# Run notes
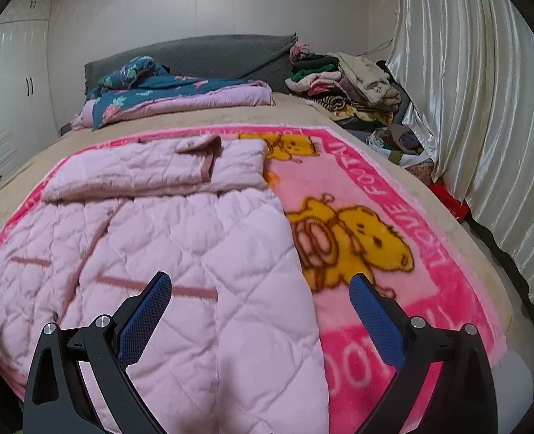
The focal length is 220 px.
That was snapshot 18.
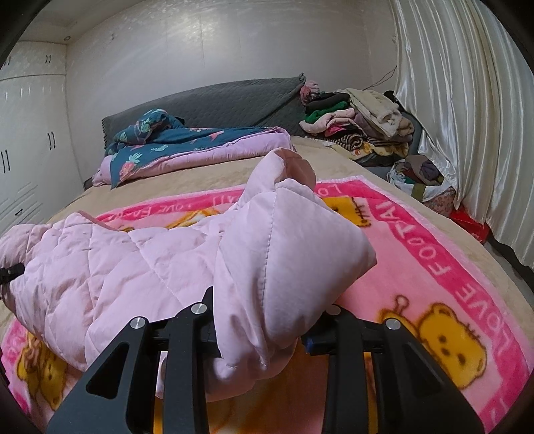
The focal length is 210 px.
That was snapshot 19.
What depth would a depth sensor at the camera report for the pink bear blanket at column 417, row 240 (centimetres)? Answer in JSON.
{"result_cm": 32.9}

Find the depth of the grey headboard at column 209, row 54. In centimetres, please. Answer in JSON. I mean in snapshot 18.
{"result_cm": 155.7}

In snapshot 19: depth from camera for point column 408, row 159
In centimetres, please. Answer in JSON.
{"result_cm": 123.1}

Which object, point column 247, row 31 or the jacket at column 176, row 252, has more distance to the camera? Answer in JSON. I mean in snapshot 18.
{"result": "point column 247, row 31"}

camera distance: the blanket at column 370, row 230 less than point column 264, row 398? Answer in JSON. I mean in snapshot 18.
{"result": false}

